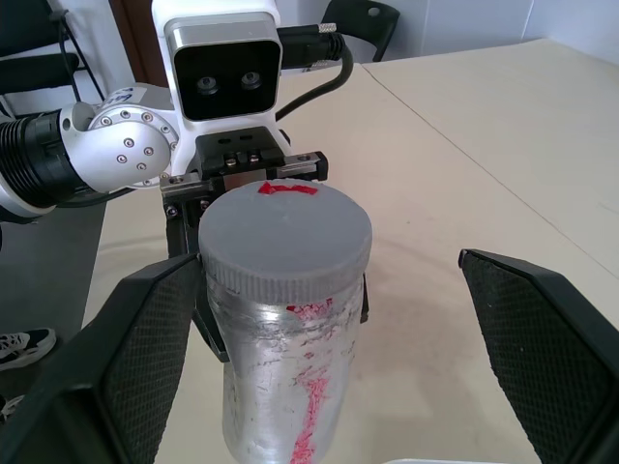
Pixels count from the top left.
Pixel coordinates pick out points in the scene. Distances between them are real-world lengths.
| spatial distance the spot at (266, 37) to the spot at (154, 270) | 100 mm |
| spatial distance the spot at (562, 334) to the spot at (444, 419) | 182 mm |
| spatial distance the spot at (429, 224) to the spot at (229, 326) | 281 mm |
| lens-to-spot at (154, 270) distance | 82 mm |
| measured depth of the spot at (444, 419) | 218 mm |
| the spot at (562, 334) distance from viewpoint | 65 mm |
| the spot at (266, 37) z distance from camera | 139 mm |
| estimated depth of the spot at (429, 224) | 348 mm |
